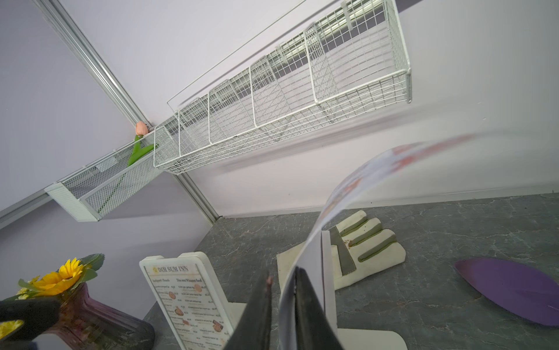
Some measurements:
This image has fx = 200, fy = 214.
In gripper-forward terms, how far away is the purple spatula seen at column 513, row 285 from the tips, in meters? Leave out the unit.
0.106

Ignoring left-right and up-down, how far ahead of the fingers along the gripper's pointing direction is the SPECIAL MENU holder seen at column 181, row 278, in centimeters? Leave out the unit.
13.9

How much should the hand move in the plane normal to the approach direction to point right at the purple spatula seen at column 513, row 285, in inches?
11.9 to the right, 6.0 down

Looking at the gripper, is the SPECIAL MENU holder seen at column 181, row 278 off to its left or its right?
left

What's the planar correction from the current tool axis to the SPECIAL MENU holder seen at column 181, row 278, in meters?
0.157 to the left, 0.190 down

